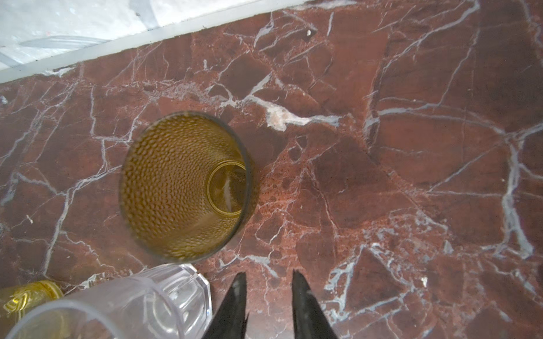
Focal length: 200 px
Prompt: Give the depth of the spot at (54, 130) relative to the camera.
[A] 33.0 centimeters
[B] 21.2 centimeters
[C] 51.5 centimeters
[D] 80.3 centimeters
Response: B

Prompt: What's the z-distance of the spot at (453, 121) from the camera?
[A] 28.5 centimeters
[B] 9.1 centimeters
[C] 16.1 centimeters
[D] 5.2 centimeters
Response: C

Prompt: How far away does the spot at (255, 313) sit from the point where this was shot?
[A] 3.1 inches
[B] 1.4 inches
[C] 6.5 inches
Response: C

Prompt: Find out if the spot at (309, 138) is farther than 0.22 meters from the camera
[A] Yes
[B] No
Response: B

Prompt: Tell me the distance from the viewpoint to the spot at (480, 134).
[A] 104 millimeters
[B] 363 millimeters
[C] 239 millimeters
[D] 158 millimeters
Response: D

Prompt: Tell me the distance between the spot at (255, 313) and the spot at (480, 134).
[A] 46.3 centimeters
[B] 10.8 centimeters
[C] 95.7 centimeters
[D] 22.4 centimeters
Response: D

